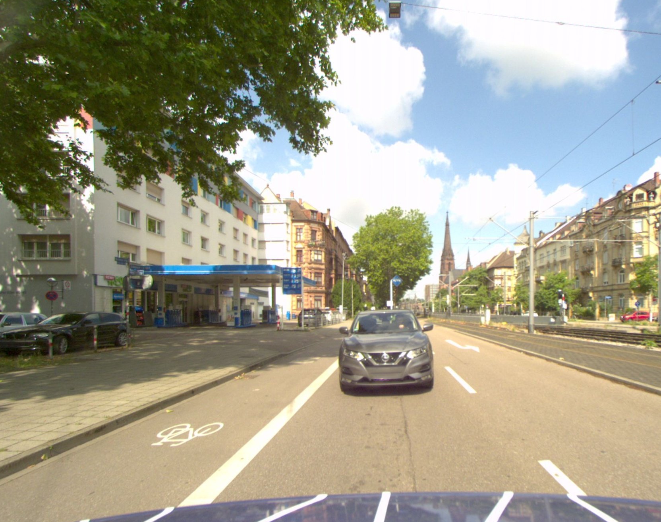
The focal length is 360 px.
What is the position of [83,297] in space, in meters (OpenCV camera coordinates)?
(-16.11, 2.61, 26.92)

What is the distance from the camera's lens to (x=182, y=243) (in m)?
37.7

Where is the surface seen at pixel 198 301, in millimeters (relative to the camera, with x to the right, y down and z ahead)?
(-13299, 4437, 39892)

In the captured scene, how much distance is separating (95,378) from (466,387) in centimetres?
856

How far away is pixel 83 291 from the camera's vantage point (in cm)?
2698

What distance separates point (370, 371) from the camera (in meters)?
5.92

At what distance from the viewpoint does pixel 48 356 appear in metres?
13.6

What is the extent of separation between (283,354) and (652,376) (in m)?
11.8

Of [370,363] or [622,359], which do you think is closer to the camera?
[370,363]

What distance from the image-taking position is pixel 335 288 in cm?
5825

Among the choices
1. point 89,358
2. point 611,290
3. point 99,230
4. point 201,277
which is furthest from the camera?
point 611,290

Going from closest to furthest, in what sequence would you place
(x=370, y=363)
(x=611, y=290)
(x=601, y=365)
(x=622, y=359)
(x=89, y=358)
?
(x=370, y=363)
(x=601, y=365)
(x=622, y=359)
(x=89, y=358)
(x=611, y=290)

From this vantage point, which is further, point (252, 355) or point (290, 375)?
point (252, 355)

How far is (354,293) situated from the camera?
184 feet

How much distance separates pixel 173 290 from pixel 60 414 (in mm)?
30902

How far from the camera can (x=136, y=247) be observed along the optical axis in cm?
3174

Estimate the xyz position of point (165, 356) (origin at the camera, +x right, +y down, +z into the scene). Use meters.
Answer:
(-5.53, 3.34, 13.11)

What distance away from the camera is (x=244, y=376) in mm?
9830

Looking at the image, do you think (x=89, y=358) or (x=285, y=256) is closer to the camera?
(x=89, y=358)

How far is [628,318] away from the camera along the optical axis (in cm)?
4170

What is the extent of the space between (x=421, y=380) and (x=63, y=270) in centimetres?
2827

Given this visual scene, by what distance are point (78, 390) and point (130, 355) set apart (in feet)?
19.2

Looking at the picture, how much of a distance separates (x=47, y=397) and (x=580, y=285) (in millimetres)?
74399
